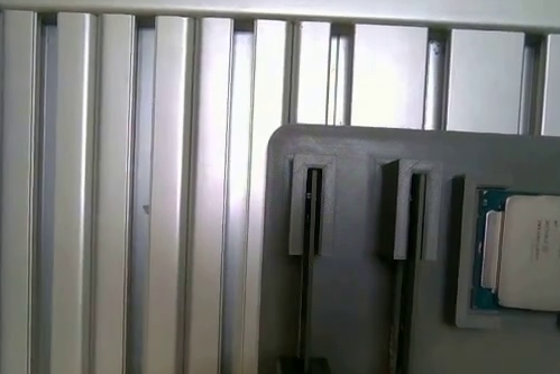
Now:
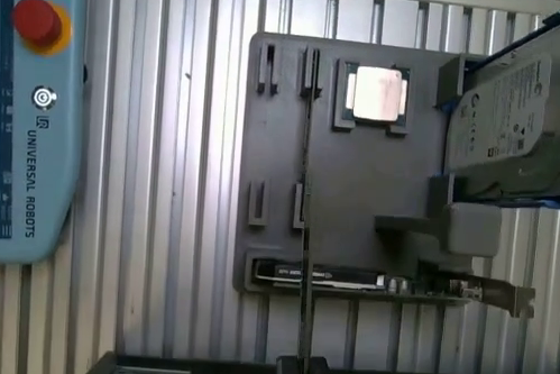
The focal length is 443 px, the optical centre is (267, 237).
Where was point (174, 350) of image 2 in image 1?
out of view
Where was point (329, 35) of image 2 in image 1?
[432, 116]
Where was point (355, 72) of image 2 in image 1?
[499, 208]
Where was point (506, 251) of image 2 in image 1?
out of view
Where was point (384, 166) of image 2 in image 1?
out of view
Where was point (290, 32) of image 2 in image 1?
[350, 113]
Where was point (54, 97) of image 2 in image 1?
out of view
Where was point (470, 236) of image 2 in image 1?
out of view
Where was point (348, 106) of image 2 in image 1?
[486, 282]
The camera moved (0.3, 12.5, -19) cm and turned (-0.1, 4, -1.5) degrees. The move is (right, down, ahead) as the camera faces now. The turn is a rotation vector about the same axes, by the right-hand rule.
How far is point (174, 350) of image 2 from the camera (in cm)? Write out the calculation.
Same point in image 1: out of view, so can't triangulate
Estimated depth ≈ 37.6 cm
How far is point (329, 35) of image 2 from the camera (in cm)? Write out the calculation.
Same point in image 1: (432, 116)
Lens distortion: small
With the camera's turn undone = (432, 116) rotated by (0.1, -4, 1.5) degrees = (401, 122)
Parallax in y = 122 − 35 = 87 px
Pixels from centre = 122 − 237 = -115 px
Depth = (focal length × move down − pixels from centre × move ahead) ÷ parallax = (443 × 12.5 − (-115) × (-19)) ÷ 87 = (5537.5 − 2185) ÷ 87 = 3352.5 ÷ 87 = 38.5 cm
